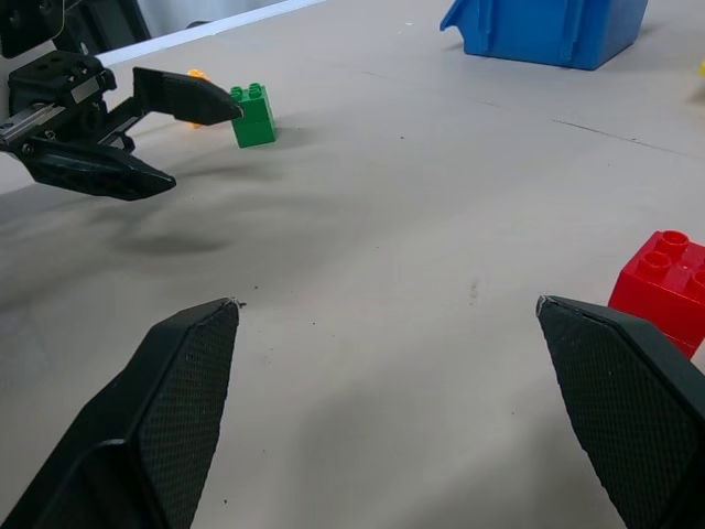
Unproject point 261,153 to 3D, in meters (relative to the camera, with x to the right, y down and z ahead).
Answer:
(-0.068, -0.087, 0.346)

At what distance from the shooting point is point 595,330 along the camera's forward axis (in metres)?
0.079

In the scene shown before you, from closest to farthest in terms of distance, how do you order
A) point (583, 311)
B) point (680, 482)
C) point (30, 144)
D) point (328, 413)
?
point (680, 482)
point (583, 311)
point (328, 413)
point (30, 144)

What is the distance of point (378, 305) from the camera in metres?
0.203

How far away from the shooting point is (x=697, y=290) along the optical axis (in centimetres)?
13.0

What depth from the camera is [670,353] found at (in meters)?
0.069

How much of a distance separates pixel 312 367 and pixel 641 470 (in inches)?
4.98

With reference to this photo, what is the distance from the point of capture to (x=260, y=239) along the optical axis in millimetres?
259

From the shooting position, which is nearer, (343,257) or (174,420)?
(174,420)

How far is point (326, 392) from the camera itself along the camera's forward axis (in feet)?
0.539

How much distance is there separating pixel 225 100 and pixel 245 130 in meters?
0.072

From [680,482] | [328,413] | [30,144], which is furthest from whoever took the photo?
[30,144]

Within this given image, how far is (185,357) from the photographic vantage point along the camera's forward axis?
0.233ft

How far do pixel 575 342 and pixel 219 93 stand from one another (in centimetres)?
25.7

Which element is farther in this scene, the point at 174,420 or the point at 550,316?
the point at 550,316

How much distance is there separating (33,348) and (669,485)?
26.0 cm

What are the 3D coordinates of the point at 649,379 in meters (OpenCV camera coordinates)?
(0.046, 0.018, 0.065)

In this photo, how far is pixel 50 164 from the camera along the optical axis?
0.216 meters

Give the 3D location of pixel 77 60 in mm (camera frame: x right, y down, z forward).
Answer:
(-153, -116, 244)

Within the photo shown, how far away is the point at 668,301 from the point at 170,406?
0.478 feet

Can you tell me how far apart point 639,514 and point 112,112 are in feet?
1.026

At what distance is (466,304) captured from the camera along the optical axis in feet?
0.636

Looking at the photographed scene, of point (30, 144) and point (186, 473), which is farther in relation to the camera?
point (30, 144)
